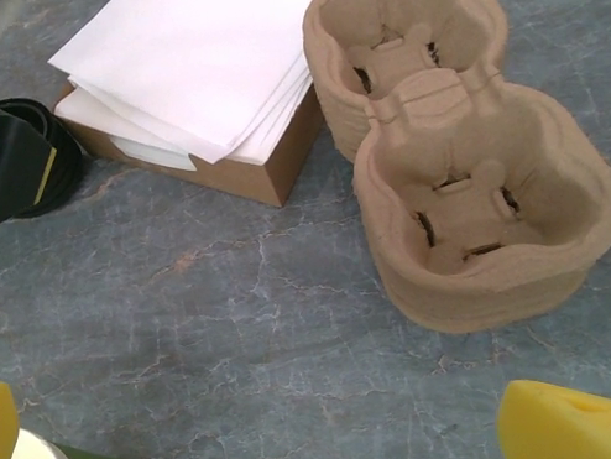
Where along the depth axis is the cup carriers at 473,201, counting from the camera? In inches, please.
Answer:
10.4
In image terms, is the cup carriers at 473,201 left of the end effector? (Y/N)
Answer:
N
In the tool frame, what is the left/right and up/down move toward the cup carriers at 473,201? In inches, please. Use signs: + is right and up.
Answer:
[4.7, -1.3]
